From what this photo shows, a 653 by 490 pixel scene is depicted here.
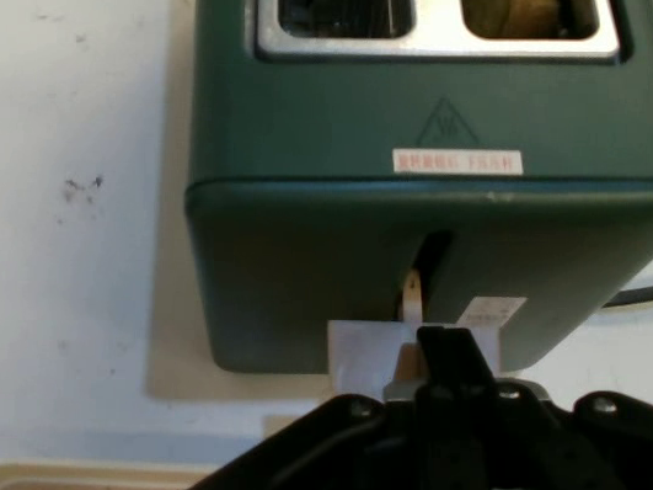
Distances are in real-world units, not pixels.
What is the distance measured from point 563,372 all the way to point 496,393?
0.645 ft

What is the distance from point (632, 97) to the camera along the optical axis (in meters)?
0.18

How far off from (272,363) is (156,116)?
0.14 m

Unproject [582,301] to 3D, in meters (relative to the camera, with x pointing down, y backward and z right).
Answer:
(0.017, -0.231, 0.078)

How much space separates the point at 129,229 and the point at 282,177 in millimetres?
183

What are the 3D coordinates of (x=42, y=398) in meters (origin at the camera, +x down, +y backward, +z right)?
(0.062, -0.303, -0.115)

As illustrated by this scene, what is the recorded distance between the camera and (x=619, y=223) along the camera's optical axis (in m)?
0.18

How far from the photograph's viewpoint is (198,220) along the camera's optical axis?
0.17 meters

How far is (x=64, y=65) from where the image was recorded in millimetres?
369

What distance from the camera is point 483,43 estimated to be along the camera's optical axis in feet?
0.61

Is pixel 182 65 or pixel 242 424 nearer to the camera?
pixel 242 424

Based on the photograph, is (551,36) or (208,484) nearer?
(208,484)

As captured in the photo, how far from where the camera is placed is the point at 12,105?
1.174 ft

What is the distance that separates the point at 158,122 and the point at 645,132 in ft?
0.79

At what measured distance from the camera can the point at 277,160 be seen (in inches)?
6.77

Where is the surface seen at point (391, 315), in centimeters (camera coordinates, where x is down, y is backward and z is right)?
(2.2, -23.5, 2.1)

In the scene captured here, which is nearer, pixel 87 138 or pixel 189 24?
pixel 87 138

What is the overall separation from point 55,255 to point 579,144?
23.6 cm

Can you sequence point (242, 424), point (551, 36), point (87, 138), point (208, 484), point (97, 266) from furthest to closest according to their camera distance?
1. point (87, 138)
2. point (97, 266)
3. point (242, 424)
4. point (551, 36)
5. point (208, 484)

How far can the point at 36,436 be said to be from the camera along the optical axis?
0.974 feet

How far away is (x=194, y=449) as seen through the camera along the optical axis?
299mm

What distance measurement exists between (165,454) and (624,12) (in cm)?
22.6

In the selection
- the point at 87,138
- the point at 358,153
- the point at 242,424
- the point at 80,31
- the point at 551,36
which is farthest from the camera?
the point at 80,31
